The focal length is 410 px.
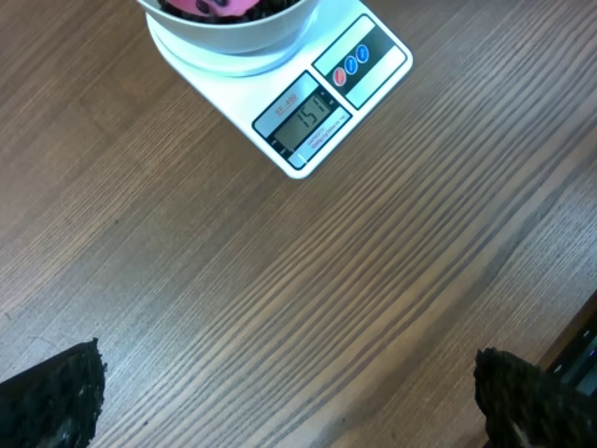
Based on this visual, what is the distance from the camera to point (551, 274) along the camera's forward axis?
1.136 feet

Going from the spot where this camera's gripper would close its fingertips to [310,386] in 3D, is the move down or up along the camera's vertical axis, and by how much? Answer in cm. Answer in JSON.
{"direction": "down", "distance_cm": 9.9}

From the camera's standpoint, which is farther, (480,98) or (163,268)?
(480,98)

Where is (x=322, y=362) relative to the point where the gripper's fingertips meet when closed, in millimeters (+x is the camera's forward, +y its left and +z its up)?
(237, -20, -80)

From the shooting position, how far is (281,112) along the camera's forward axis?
0.330m

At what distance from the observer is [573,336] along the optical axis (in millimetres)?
342

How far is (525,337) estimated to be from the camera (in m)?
0.340

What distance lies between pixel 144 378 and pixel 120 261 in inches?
3.83

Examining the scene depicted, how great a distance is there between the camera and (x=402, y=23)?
1.199 ft

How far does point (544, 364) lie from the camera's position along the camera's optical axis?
0.339m

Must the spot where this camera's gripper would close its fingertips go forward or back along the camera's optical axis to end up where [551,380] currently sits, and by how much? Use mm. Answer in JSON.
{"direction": "back", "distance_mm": 20}

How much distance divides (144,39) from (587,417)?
394mm

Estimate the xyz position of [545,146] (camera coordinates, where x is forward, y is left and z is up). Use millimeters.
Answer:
(358, -221, 70)

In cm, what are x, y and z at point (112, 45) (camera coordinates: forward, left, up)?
(35.3, 16.3, 15.7)

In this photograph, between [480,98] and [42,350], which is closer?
[42,350]

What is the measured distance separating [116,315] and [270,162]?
0.589 ft

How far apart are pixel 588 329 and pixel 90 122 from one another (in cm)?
46.4

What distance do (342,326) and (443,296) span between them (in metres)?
0.090

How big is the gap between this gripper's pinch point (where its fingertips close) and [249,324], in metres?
0.246

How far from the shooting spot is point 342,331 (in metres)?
0.335

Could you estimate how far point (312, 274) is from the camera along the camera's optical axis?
33.9cm

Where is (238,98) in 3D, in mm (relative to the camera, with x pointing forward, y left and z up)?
(328, 49, 102)

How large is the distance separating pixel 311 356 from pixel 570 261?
240mm

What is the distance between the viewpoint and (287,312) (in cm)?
33.5
